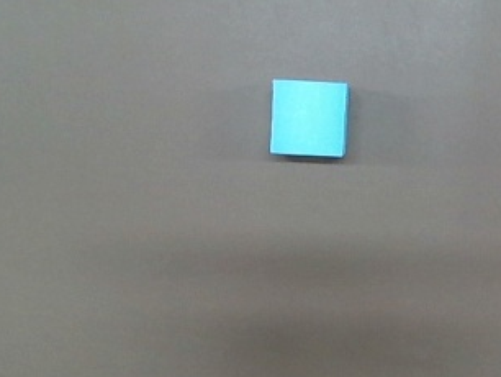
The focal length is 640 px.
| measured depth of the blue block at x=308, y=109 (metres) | 0.510 |
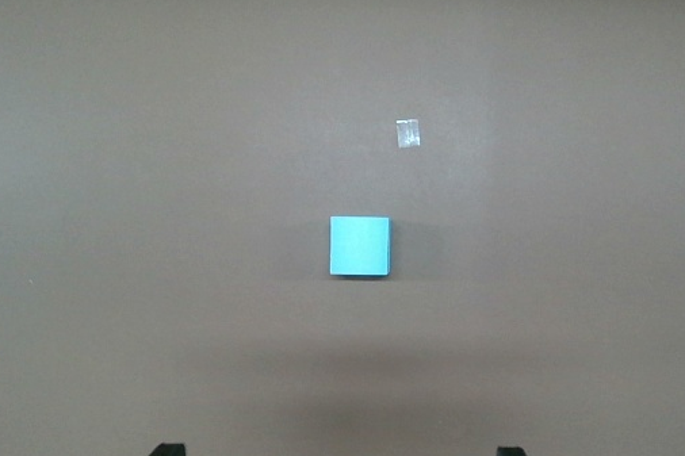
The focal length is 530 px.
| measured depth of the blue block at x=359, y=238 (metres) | 0.536 |
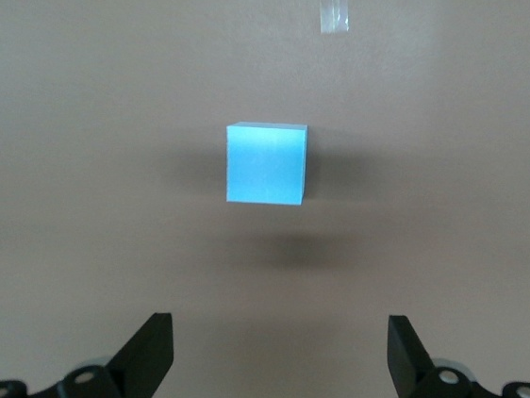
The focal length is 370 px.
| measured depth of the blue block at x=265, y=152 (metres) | 0.281 |
